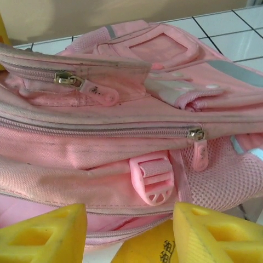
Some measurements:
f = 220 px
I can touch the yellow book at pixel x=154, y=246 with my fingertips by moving 2.7 cm to the right, 11.7 cm down and 6.9 cm forward.
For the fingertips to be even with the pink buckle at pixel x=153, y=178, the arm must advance 6.0 cm.
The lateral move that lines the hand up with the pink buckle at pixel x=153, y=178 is 1.9 cm to the right.
